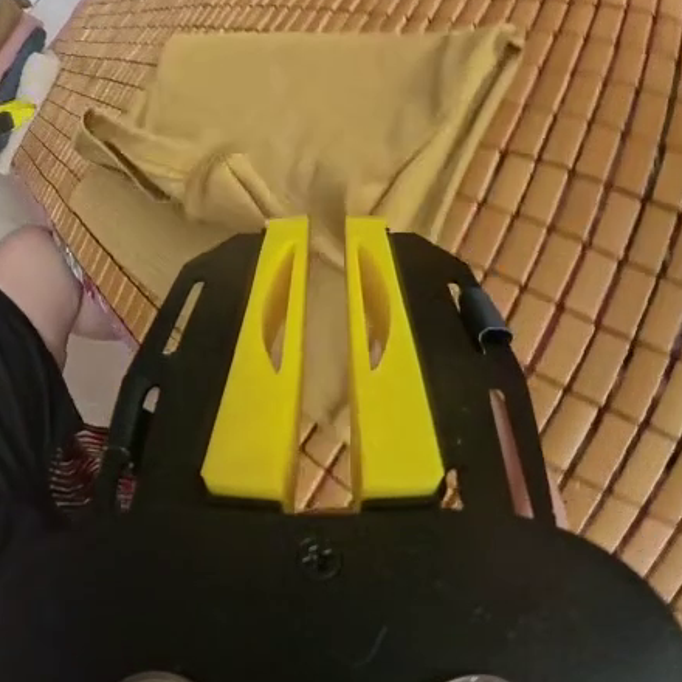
[request] What's the spatial distance between the surface at (14,347) and the surface at (374,33)? A rough figure will do.
[reply] 499 millimetres
[request] distance camera the surface at (220,106)
A rough figure will do.
[reply] 348 millimetres
[request] Which sits in front relative to the camera, the surface at (354,68) or the surface at (14,347)?
[reply] the surface at (354,68)
[request] Which is further into the scene, the surface at (595,14) or the surface at (422,400)?
[reply] the surface at (595,14)
